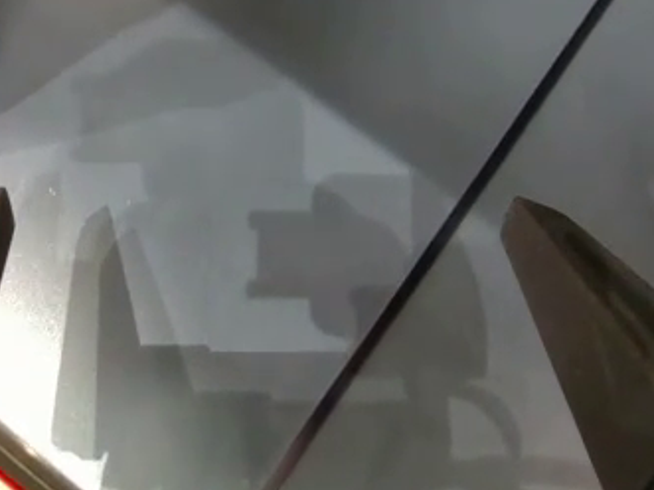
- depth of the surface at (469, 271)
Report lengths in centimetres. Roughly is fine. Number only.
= 19
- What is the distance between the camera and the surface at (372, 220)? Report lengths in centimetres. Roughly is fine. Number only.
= 18
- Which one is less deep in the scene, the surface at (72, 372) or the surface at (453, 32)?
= surface at (72, 372)
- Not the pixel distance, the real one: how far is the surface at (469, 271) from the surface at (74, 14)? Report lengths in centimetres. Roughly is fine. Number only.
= 13
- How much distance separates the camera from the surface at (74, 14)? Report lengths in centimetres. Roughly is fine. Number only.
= 17
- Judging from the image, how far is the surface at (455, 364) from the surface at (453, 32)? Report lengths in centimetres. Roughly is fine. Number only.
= 10
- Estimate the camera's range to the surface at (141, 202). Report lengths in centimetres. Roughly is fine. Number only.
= 17
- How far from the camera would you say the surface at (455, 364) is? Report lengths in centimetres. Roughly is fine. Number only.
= 18
